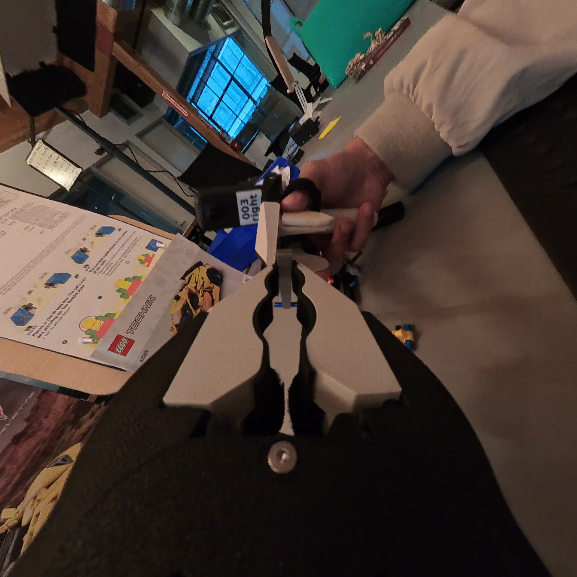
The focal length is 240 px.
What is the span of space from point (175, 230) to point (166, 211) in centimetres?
38.5

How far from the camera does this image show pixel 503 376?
0.482 ft

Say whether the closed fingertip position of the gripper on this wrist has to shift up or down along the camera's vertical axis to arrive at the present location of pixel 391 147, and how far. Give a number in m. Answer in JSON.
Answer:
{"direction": "up", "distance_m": 0.134}

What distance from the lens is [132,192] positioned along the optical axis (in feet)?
13.896

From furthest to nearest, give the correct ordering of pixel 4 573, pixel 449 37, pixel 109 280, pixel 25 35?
pixel 25 35 → pixel 109 280 → pixel 4 573 → pixel 449 37

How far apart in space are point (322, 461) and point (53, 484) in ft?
1.498

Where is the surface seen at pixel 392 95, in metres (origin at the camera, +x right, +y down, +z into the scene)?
(0.107, -0.200, 0.251)

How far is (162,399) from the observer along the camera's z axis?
64mm

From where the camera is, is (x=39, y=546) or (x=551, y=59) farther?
(x=551, y=59)

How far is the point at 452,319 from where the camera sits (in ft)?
0.614

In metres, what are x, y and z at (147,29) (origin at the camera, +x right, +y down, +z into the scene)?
(-2.420, -4.425, 4.143)

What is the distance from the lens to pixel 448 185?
26.4 cm

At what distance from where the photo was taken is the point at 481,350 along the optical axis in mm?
162

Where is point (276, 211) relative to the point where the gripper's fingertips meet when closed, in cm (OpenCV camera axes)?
(-0.9, -4.4, 3.1)

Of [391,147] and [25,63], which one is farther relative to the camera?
[25,63]

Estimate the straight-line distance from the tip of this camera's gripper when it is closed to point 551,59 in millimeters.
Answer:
253

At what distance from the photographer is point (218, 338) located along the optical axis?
0.273 ft

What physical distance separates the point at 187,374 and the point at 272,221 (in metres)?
0.130

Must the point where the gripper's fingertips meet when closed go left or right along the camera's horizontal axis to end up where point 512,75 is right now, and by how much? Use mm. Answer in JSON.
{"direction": "right", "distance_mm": 176}

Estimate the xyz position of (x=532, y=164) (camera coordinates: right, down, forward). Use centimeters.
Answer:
(18.6, -9.5, 18.4)

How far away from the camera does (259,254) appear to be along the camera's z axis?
0.549 ft

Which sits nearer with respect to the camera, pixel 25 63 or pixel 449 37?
pixel 449 37

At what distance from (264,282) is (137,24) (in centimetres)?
611.8

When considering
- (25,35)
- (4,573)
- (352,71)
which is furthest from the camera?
(352,71)

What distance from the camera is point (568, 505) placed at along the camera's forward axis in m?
0.107

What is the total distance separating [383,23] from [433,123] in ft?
3.725

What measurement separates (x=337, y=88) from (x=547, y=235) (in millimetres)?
1324
